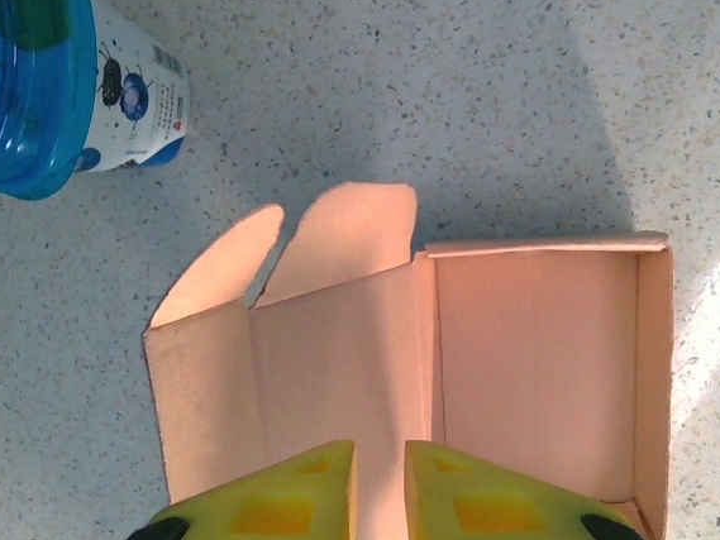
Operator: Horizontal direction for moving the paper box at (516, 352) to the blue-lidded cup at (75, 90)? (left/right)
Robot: Left.
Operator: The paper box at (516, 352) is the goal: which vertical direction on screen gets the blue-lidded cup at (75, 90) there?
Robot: Down.
